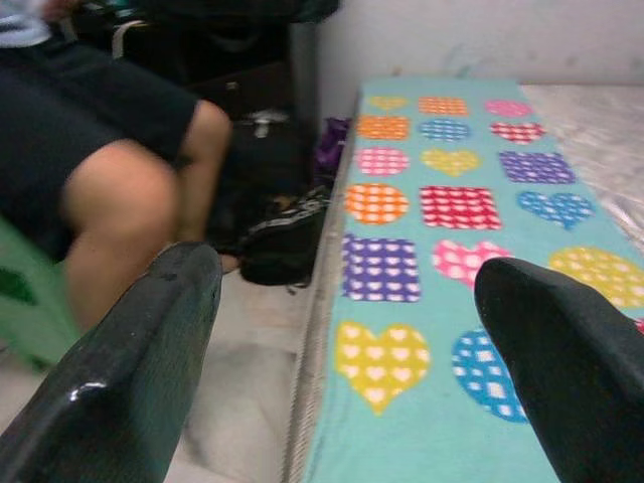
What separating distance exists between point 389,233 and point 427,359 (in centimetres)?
25.3

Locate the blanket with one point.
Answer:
[474,302]

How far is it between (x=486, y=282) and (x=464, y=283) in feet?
1.717

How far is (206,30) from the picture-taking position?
986mm

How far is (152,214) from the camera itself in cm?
60.0

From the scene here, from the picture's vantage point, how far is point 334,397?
1.489 feet

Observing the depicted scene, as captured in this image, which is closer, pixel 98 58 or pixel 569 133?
pixel 98 58

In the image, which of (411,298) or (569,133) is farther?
(569,133)

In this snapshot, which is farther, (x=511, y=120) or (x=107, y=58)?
(x=511, y=120)

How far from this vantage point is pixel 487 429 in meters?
0.421

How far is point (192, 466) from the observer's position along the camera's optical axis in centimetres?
82.8

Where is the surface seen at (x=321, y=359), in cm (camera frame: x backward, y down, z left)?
(-49.8, 14.2, 0.5)

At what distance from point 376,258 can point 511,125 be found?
0.641 metres

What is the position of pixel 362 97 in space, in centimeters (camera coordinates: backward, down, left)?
(-120.5, -41.9, -10.8)

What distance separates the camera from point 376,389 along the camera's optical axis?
18.13 inches

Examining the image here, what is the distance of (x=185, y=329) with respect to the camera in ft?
0.251

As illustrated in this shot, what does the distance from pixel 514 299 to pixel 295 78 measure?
1066 millimetres

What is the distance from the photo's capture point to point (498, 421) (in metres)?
0.427
